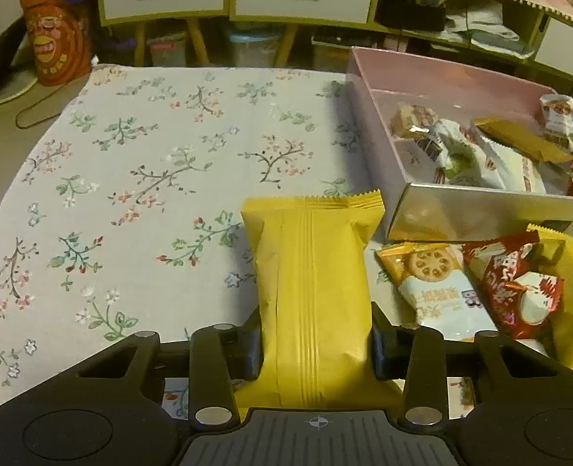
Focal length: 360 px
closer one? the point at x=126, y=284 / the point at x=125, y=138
The point at x=126, y=284.
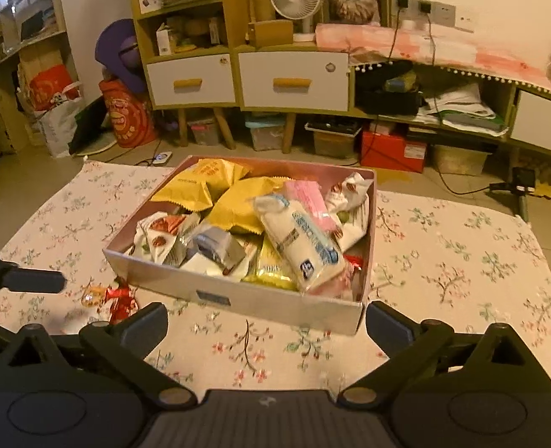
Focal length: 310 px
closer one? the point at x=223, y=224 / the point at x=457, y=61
The point at x=223, y=224.
